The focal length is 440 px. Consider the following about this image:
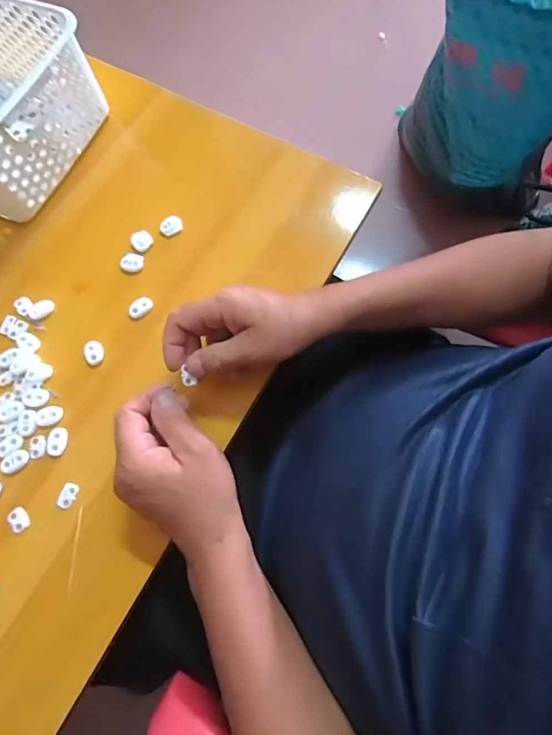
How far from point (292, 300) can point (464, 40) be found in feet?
1.50

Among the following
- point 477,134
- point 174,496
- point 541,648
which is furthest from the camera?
point 477,134

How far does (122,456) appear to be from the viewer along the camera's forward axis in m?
0.35

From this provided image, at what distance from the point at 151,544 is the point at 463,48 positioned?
67.5cm

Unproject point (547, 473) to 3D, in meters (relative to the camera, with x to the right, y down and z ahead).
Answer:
(0.133, 0.050, 0.212)

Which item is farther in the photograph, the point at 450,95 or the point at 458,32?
the point at 450,95

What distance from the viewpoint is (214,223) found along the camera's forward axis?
0.56 m

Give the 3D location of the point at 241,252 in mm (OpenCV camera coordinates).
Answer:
(-43, -161, 592)

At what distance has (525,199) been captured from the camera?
0.91 meters

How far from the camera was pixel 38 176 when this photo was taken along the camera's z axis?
1.510 feet

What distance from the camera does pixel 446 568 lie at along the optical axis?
24.6 cm

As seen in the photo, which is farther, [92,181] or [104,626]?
[92,181]

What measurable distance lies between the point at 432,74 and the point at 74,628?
0.95 m

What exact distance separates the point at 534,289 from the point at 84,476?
0.42 m

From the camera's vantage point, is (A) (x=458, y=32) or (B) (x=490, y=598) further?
(A) (x=458, y=32)

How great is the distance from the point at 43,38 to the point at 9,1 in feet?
0.13

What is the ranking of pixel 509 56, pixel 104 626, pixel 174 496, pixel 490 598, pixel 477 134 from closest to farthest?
pixel 490 598
pixel 174 496
pixel 104 626
pixel 509 56
pixel 477 134

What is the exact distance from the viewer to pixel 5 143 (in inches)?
16.25

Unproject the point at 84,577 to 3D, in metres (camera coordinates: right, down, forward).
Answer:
(-0.147, 0.159, 0.413)

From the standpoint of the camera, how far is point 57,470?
431 mm

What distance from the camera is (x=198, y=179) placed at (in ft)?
1.75

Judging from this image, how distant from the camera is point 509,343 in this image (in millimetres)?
408

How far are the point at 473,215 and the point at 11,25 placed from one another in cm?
89.8
